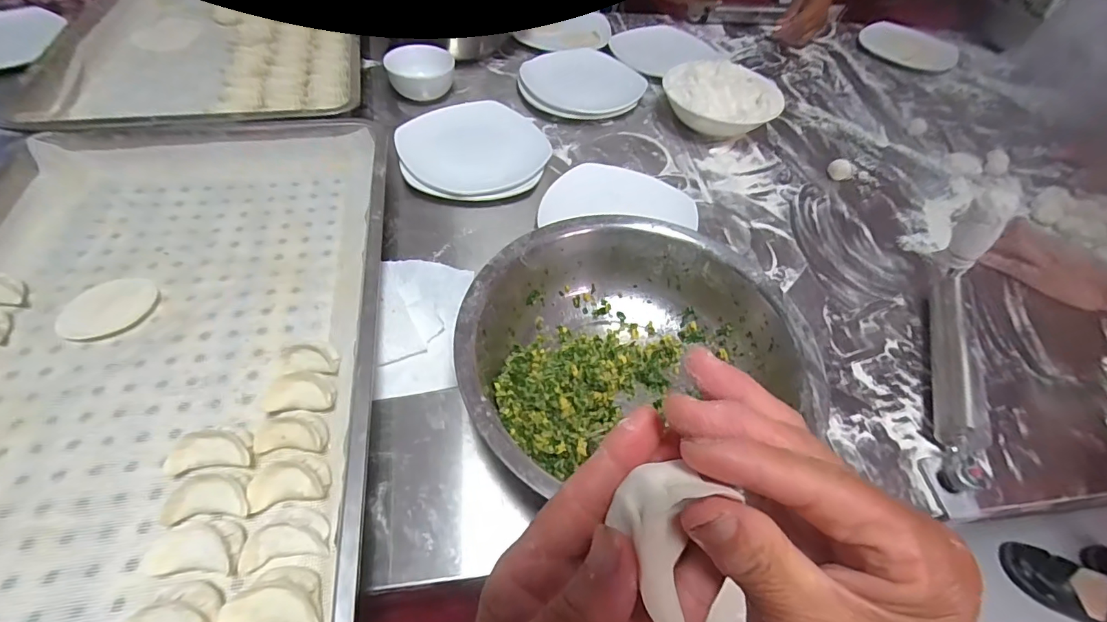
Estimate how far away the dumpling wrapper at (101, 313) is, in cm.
45.6
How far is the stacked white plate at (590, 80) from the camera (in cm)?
75.0
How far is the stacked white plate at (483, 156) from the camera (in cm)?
61.2
